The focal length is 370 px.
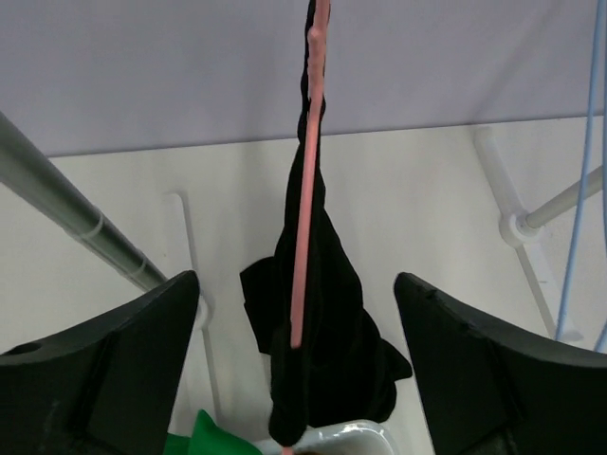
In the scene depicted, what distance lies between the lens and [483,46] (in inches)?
19.75

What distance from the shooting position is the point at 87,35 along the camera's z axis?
0.409 metres

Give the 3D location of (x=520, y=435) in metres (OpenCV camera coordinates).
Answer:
(0.041, 0.039, 0.070)

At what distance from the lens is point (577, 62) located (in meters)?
0.557

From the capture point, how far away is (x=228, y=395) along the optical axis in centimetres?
49.0

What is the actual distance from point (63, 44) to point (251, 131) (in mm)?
276

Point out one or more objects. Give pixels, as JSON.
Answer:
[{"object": "pink hanger", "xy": [305, 190]}]

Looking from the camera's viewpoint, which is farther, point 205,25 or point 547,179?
point 547,179

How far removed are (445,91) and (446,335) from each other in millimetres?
573

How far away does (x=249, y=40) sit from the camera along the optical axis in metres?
0.445

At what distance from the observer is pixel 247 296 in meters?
0.523

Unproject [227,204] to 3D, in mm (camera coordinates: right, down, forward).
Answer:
(-124, -42, 588)

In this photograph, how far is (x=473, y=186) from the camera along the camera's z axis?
626 mm

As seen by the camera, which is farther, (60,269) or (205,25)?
(60,269)

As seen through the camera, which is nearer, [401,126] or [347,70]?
[347,70]

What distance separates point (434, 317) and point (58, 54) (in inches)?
20.09

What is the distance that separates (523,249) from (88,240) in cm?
59.0

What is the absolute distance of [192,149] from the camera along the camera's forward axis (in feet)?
2.033
